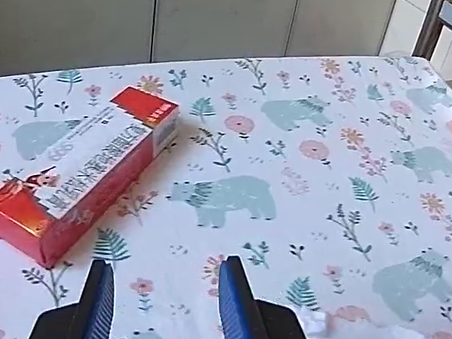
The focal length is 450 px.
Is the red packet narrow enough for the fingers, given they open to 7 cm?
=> yep
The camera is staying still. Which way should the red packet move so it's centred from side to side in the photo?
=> right
